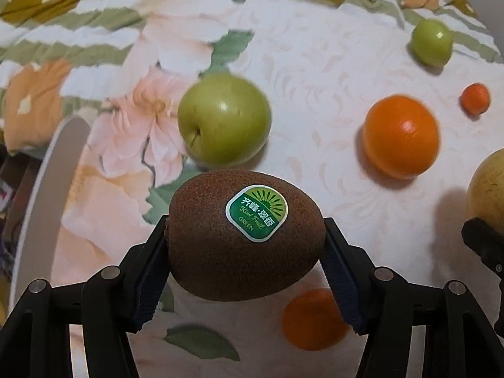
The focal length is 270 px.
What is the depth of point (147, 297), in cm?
7.0
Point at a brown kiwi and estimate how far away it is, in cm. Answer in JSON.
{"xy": [212, 258], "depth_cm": 8.2}
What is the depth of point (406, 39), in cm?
25.2
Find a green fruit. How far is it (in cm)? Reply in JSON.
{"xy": [432, 38], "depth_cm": 20.4}
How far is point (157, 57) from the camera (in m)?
0.21
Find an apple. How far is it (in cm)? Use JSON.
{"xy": [224, 114], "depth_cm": 13.7}
